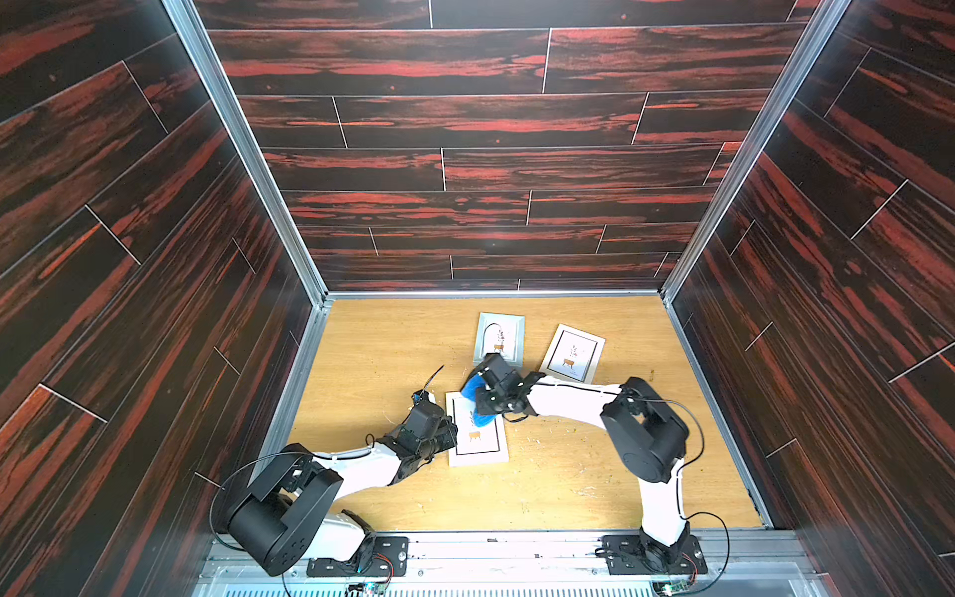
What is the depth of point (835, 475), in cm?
67.9
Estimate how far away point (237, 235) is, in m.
0.845
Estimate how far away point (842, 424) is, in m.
0.663
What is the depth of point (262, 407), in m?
0.951
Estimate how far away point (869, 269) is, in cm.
61.5
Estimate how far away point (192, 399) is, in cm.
71.3
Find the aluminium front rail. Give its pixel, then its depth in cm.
(460, 563), 75.1 cm
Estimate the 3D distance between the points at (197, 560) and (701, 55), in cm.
142.8
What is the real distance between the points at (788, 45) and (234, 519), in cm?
125.7
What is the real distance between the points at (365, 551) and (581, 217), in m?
0.944
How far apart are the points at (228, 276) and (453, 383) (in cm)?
59.2
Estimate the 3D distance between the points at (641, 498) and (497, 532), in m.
0.340
